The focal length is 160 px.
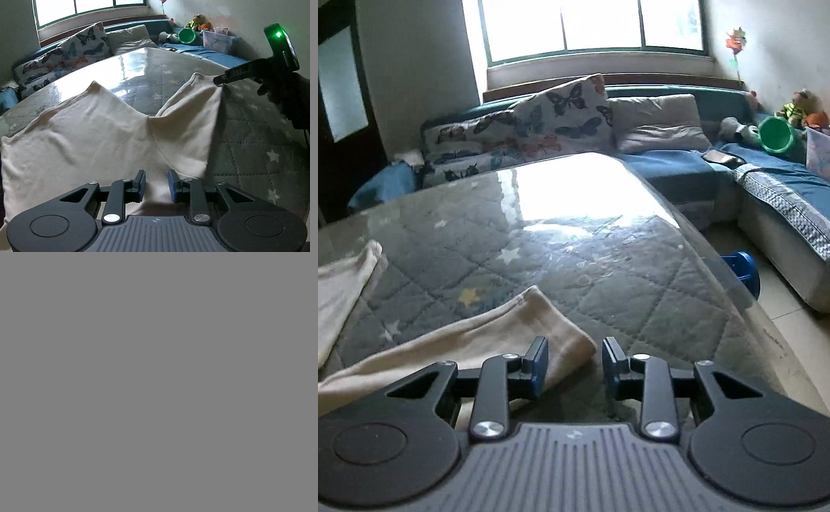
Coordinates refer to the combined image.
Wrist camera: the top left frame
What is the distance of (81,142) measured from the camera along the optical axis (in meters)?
0.218

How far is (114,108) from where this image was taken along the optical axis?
0.270m

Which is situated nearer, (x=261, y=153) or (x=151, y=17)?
(x=261, y=153)

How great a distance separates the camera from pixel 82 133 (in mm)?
232

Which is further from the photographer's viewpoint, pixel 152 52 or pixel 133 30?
pixel 133 30

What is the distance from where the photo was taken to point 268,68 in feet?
0.616

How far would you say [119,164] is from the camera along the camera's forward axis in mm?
186

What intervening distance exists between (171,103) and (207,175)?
142mm

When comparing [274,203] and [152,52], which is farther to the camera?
[152,52]

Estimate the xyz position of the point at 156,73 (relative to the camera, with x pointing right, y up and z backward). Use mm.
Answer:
(4, 140, -397)

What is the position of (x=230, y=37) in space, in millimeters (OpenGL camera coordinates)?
(877, 1065, -1450)

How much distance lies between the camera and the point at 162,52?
56.9 cm

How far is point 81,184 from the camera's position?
0.166 metres

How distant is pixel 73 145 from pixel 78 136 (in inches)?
0.72

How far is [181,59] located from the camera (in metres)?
0.488

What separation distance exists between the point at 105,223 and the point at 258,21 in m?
2.153

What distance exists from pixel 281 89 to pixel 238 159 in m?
0.143

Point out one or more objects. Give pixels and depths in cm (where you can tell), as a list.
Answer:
- cream garment [83,136]: 22.8 cm
- glass-topped table [260,140]
